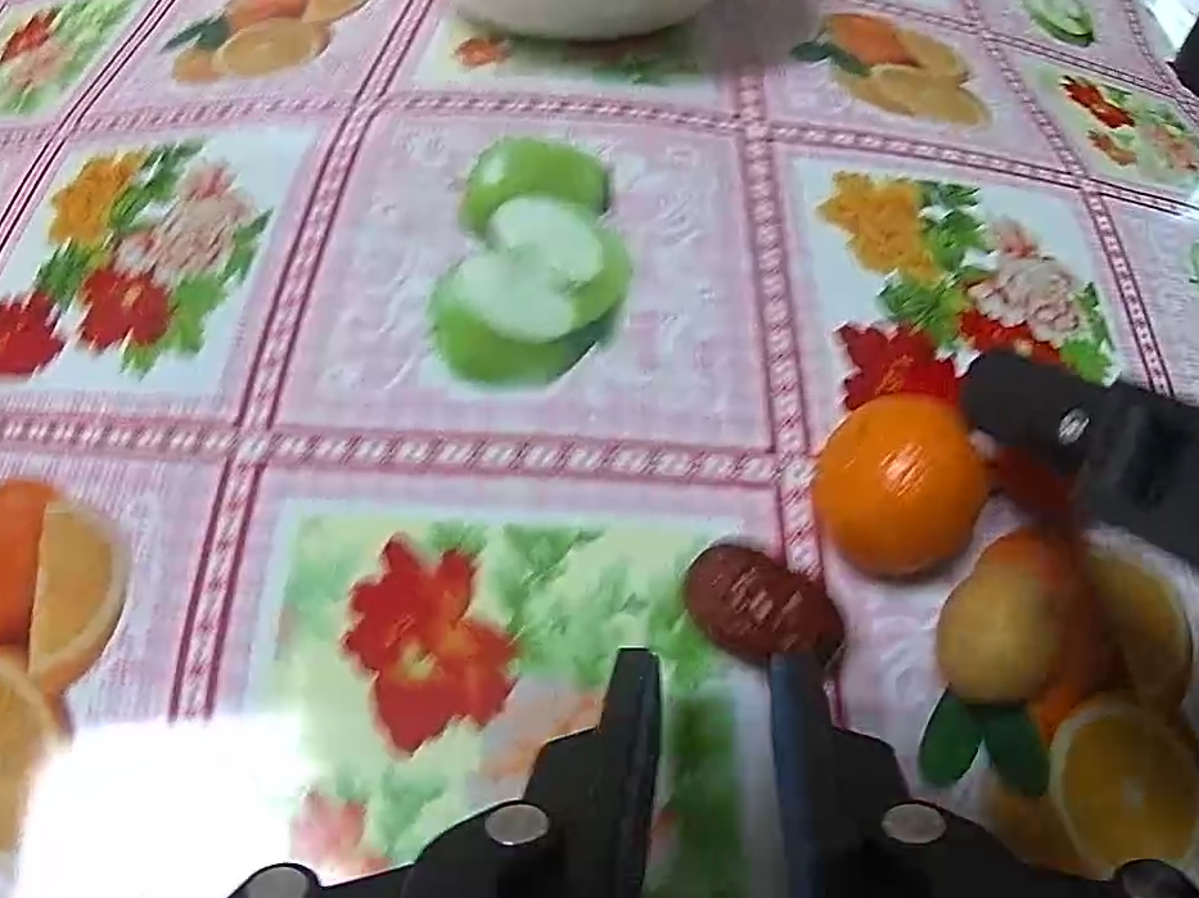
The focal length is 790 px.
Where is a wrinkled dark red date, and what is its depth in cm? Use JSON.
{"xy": [748, 601], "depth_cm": 14.7}
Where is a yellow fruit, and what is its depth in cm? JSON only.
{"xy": [1126, 776], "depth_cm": 14.9}
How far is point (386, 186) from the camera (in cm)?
19.8
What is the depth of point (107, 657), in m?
0.12
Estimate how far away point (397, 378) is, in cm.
16.9
